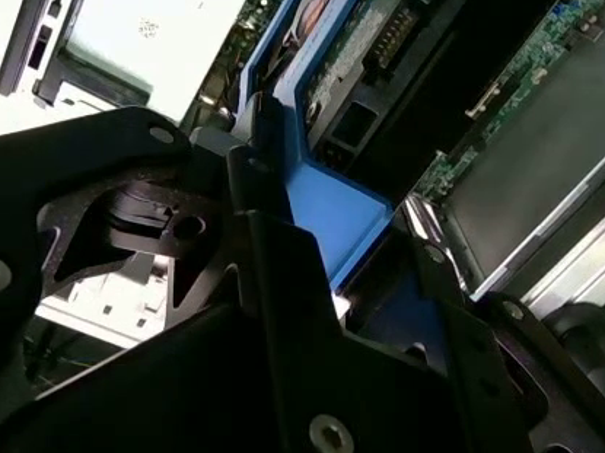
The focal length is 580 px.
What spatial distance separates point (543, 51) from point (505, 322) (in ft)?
1.35

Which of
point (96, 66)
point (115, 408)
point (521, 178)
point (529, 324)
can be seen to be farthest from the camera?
point (521, 178)

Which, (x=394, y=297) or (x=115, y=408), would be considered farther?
(x=394, y=297)

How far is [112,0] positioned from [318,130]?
8.42 inches

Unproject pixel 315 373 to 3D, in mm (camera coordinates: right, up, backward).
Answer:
(2, -19, -75)

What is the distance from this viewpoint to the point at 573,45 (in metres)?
0.47

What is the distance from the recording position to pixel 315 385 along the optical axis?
0.07 m

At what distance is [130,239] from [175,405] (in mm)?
44

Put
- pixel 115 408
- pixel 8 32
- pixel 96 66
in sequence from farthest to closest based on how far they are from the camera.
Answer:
pixel 96 66
pixel 8 32
pixel 115 408

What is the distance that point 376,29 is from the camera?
128 mm

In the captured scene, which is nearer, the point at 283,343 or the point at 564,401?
the point at 283,343

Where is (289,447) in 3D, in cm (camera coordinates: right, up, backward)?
(-0.1, -2.4, -6.4)

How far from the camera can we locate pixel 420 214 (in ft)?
1.62

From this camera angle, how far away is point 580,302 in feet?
2.12

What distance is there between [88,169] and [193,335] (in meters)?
0.03

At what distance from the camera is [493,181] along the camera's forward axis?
1.553ft

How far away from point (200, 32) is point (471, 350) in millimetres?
261

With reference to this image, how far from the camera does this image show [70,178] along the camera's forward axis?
0.09 meters

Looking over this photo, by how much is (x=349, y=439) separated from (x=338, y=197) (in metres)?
0.07

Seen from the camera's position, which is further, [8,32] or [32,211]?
[8,32]

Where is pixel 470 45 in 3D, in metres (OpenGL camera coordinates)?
(0.035, 0.038, -0.119)

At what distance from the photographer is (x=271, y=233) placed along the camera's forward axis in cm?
9.5

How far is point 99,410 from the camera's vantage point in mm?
64
